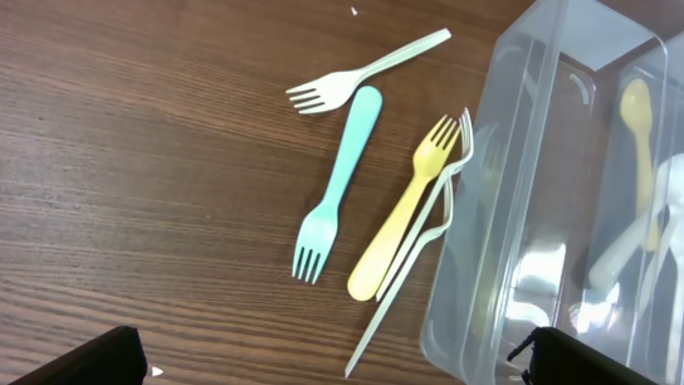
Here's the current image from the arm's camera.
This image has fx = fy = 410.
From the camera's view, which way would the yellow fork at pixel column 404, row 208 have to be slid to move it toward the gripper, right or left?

left

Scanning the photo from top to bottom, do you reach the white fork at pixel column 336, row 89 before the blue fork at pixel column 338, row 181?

yes

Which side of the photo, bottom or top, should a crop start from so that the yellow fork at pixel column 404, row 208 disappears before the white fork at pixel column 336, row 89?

bottom

